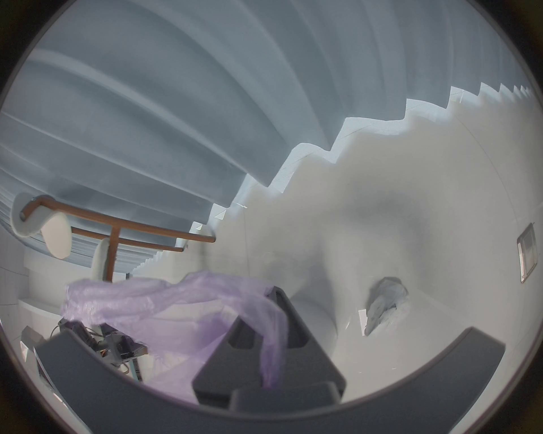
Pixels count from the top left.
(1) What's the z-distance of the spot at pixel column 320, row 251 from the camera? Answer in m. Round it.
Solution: 0.35 m
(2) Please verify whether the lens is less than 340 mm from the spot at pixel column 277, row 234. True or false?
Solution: false
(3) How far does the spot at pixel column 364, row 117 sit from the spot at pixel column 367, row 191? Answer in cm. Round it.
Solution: 22 cm
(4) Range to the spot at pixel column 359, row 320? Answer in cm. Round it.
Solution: 25 cm
